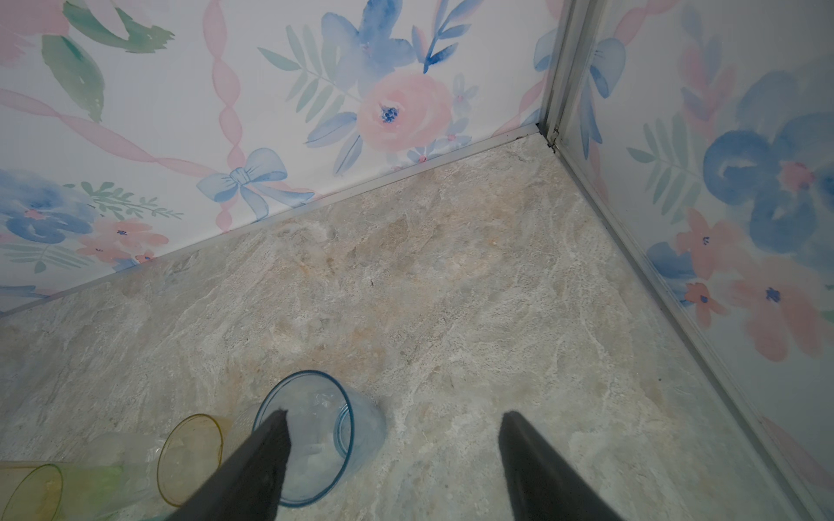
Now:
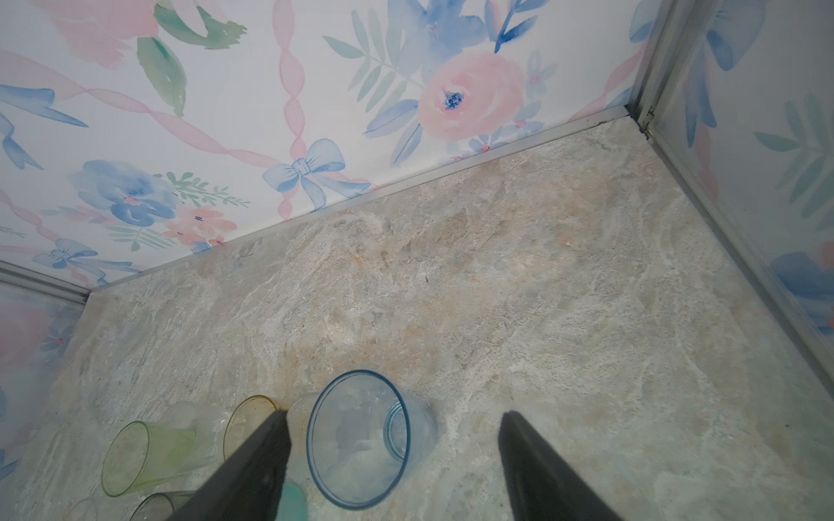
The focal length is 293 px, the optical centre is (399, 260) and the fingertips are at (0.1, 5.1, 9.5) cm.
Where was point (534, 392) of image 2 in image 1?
[471, 378]
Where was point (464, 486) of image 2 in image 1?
[412, 475]
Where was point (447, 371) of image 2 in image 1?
[393, 368]
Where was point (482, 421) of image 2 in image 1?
[427, 411]
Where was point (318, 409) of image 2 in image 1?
[263, 414]
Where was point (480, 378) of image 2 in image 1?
[423, 371]
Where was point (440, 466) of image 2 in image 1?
[389, 460]
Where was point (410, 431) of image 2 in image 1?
[356, 422]
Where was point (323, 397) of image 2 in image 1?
[267, 404]
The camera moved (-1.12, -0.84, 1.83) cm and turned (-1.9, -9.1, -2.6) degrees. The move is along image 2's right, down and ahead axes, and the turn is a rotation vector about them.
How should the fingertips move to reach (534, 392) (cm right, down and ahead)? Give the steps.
Same point in image 1: (471, 378)
Lens distortion: small
Without the rotation = (471, 378) rotated by (1.9, 9.1, 2.6) degrees = (516, 377)
Shift in x = 516 - 534 = -18 px
Pixels from centre = 516 - 399 = 117 px
Depth = (focal length · move right - pixels from centre · move ahead) / shift = (293 · (-1.12) - 117 · 1.83) / (-18) = (-328.16 - 214.11) / (-18) = -542.27 / (-18) = 30.1 cm
Right of the camera ≈ 13.9 cm
Down from the camera ≈ 12.7 cm
From the fingertips = (right, down, depth) - fingertips = (13.9, 12.7, 30.1) - (0.1, 5.1, 9.5) = (13.8, 7.6, 20.6) cm
Between the fingers? no
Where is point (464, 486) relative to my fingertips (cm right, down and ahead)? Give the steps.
Same point in image 1: (412, 475)
Lens distortion: small
Without the rotation = (412, 475) rotated by (1.9, 9.1, 2.6) degrees = (449, 465)
Shift in y = 465 - 486 = -21 px
Pixels from centre = 465 - 260 = 205 px
Depth = (focal length · move down - pixels from centre · move ahead) / shift = (293 · (-0.84) - 205 · 1.83) / (-21) = (-246.12 - 375.15) / (-21) = -621.27 / (-21) = 29.6 cm
Right of the camera ≈ 6.6 cm
Down from the camera ≈ 21.4 cm
From the fingertips = (right, down, depth) - fingertips = (6.6, 21.4, 29.6) - (0.1, 5.1, 9.5) = (6.5, 16.3, 20.1) cm
Between the fingers? no
